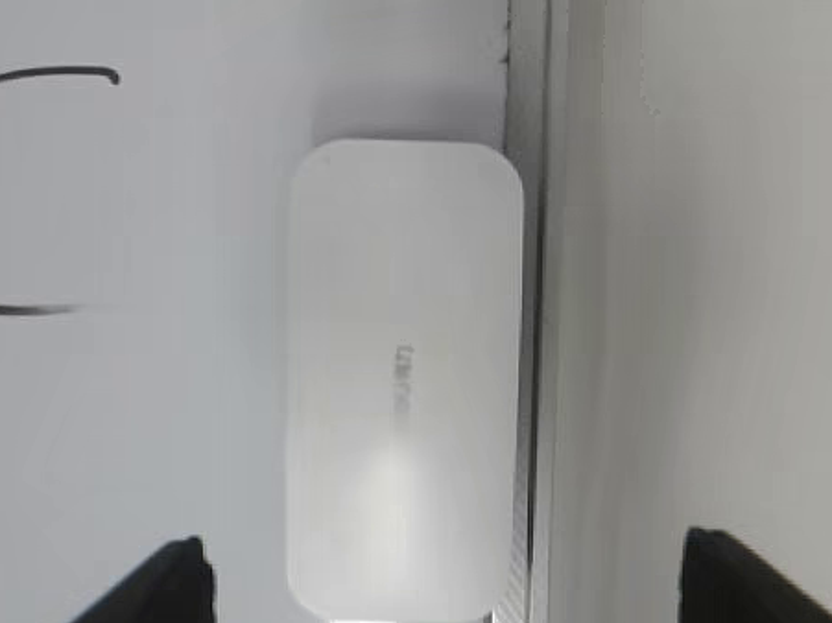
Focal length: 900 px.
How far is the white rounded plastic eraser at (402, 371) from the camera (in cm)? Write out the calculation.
Physical size ≈ 13.1 cm
Opposite edges: (397, 622), (407, 142)
Size in the image = √((407 - 397)² + (622 - 142)²) = 480 px
Depth = focal length × physical size / size in the image = 900 × 13.1 / 480 = 24.6 cm
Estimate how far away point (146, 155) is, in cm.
26.2
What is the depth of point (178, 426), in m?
0.269
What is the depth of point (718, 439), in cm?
27.6
